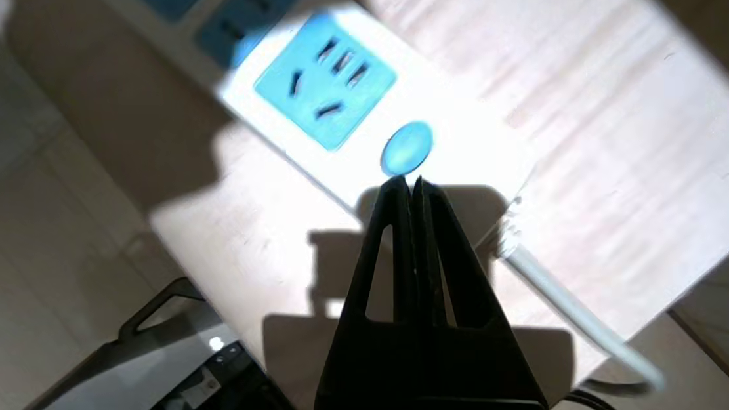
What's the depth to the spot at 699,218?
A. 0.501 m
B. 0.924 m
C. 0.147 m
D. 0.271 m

C. 0.147 m

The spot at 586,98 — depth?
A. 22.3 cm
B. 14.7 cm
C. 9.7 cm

B. 14.7 cm

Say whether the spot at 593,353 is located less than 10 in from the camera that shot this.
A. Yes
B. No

A. Yes

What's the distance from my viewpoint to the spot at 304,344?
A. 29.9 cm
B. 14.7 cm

B. 14.7 cm

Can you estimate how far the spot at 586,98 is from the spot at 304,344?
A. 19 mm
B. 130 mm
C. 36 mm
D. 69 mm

B. 130 mm

